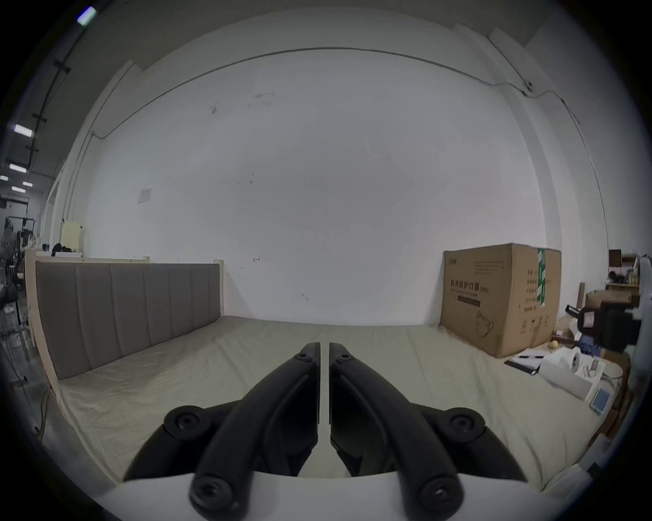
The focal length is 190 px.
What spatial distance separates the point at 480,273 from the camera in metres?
0.772

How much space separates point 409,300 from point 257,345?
0.941 metres

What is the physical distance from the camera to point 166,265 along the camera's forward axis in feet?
2.292

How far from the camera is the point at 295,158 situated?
1.226m

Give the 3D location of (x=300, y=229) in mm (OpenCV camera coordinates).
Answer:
(-167, -202, 1215)

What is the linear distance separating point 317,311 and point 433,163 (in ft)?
4.408

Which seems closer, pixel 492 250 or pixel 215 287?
pixel 492 250

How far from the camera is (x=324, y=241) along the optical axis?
1206 millimetres

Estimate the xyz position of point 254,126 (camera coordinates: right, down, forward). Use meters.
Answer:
(-0.580, -1.096, 1.246)

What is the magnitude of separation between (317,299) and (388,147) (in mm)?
1180

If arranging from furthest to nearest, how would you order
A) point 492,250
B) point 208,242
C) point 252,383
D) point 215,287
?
point 208,242
point 215,287
point 492,250
point 252,383

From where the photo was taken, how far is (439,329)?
102.1cm

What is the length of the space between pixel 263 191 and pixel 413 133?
1218mm

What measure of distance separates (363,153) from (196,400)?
60.57 inches

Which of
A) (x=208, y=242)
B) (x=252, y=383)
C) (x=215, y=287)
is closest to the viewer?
(x=252, y=383)

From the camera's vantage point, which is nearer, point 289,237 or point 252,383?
point 252,383

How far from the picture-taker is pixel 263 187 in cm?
123.2

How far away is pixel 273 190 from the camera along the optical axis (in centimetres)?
122.9

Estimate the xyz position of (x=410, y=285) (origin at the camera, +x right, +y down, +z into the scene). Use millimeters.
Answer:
(548, 155, 1173)

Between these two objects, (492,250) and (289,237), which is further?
(289,237)

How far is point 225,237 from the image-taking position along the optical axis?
48.61 inches

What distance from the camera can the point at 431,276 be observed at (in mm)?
1165

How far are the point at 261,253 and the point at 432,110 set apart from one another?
1842mm
